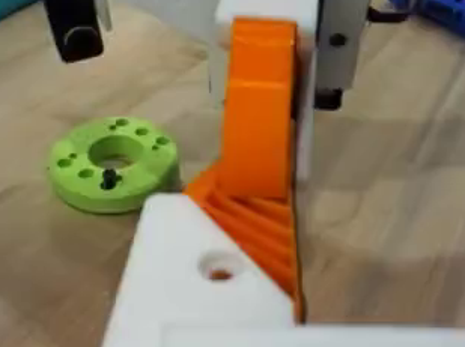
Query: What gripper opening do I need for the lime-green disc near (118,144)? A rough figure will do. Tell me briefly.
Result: From the image, the width of the lime-green disc near (118,144) is estimated at 8 cm.
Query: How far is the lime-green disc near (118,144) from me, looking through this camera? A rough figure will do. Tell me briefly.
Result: In this image, the depth of the lime-green disc near (118,144) is roughly 41 cm.
